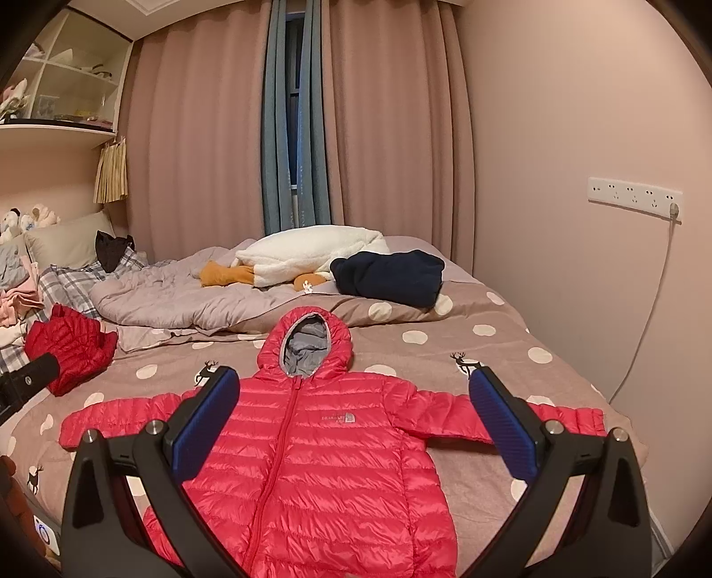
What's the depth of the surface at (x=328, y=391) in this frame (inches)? 18.4 inches
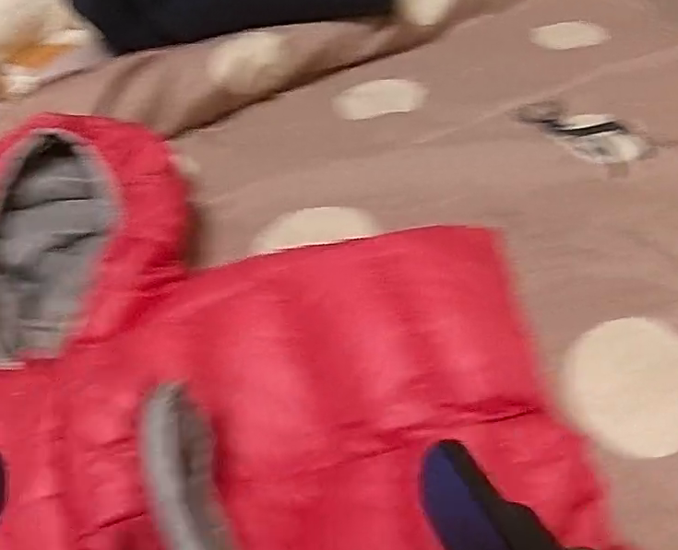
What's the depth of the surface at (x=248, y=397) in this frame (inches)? 8.0 inches
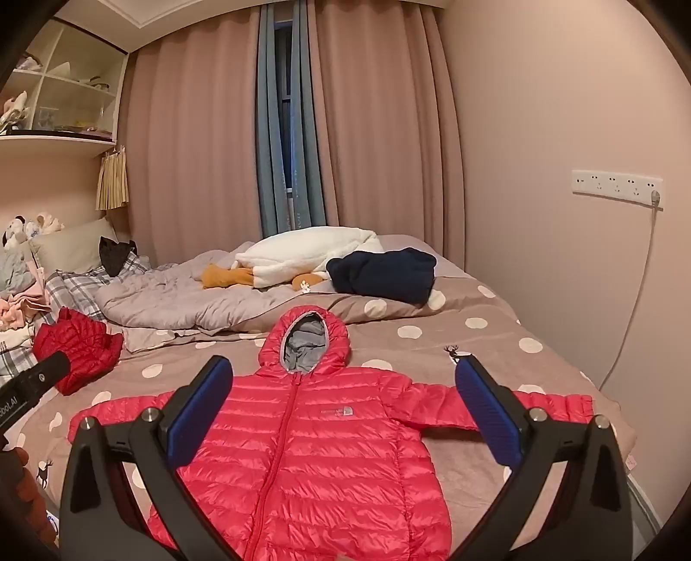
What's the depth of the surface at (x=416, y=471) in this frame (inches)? 10.4 inches
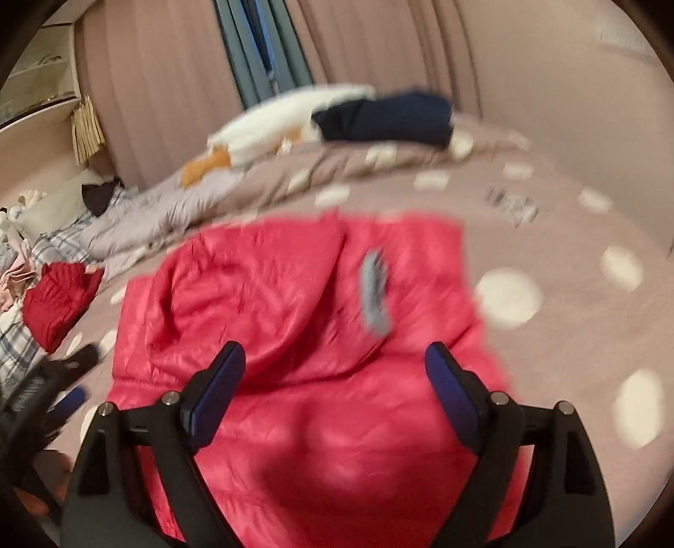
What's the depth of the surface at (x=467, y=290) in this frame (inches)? 8.4 inches
